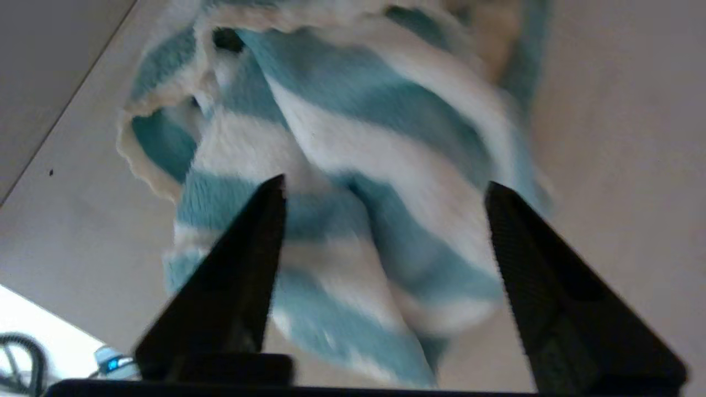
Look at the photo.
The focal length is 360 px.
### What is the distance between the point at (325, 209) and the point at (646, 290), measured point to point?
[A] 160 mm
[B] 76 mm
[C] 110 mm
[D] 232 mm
D

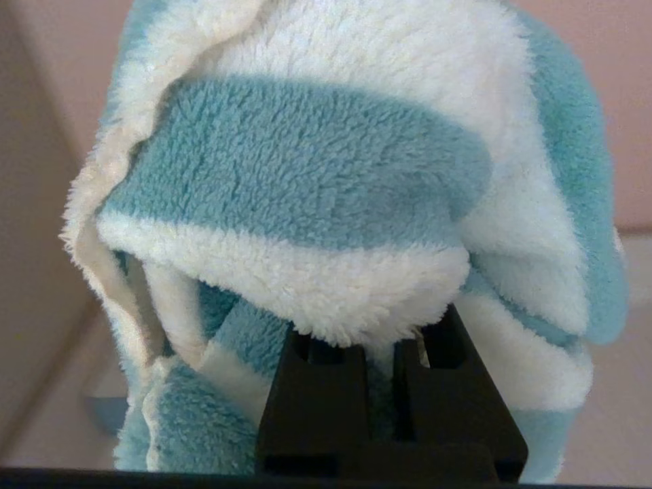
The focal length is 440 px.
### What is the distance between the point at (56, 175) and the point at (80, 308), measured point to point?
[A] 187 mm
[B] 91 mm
A

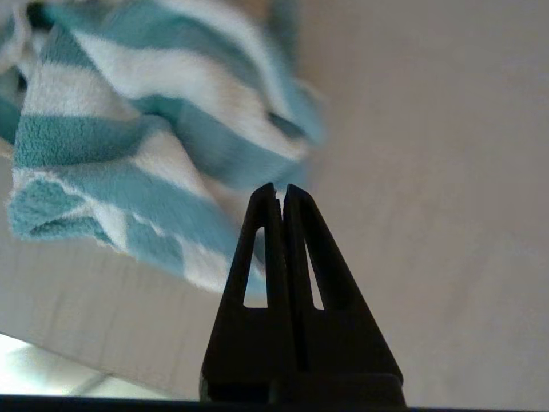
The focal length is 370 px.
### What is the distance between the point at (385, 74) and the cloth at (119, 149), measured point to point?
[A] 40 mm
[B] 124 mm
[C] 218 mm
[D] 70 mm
C

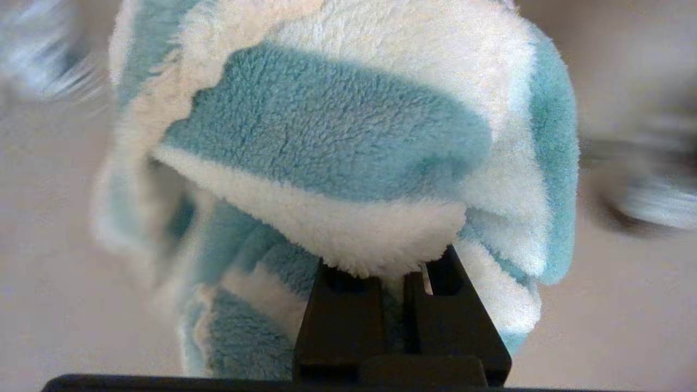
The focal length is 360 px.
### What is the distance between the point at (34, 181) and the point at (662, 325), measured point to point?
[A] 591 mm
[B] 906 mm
A

